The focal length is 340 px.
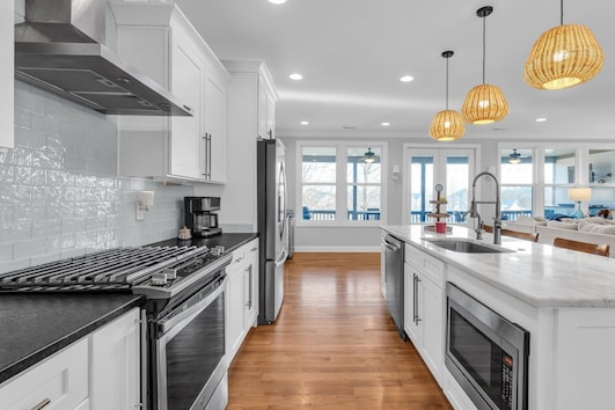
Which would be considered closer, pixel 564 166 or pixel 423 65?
pixel 423 65

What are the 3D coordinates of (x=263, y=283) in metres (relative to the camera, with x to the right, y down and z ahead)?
(-0.40, 0.74, 3.21)

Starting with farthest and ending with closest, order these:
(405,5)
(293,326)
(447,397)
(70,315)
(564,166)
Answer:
(564,166) → (293,326) → (405,5) → (447,397) → (70,315)

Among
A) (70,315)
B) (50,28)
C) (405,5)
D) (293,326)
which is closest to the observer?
(70,315)

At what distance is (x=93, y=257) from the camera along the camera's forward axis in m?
1.75

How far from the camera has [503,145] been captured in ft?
23.8

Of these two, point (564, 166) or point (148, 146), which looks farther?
point (564, 166)

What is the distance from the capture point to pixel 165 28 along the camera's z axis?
6.56ft

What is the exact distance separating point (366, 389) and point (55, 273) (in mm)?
1775

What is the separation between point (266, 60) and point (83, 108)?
6.97 ft

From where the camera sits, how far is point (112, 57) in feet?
4.06

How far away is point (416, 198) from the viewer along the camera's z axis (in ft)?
24.1

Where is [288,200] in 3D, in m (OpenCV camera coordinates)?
(-0.37, -0.09, 7.29)

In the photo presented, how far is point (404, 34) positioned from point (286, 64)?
1.31 m

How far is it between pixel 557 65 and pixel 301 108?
13.3 ft

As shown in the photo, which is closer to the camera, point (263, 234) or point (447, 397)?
point (447, 397)

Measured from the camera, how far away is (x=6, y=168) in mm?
1394

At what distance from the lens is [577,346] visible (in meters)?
1.02

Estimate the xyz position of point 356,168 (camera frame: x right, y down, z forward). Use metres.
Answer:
(1.10, -0.81, 7.34)

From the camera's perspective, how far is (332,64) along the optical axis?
3.62 meters

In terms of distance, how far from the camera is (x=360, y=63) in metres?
3.56

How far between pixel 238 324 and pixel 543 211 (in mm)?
7658

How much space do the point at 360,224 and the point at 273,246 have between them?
14.2ft
